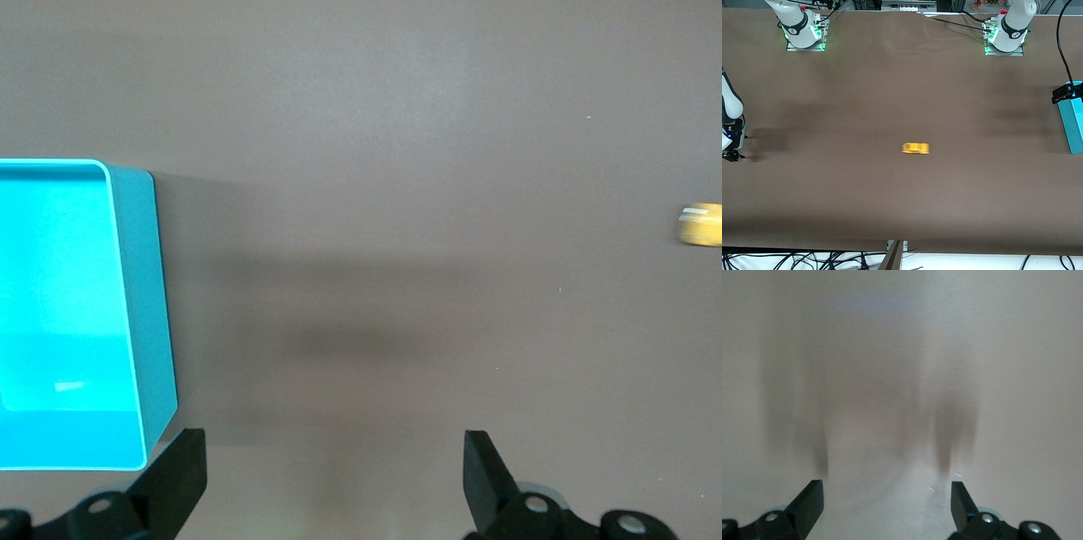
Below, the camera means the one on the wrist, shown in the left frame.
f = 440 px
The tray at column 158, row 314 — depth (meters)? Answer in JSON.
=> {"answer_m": 0.499}
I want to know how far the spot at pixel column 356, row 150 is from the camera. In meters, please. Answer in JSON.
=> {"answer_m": 0.477}
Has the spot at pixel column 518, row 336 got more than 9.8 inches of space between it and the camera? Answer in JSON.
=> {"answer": true}
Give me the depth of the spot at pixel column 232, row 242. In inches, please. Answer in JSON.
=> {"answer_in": 19.8}
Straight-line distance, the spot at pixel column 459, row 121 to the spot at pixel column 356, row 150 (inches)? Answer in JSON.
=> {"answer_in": 4.5}
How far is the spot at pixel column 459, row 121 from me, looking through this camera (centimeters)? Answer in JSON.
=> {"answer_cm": 46.9}
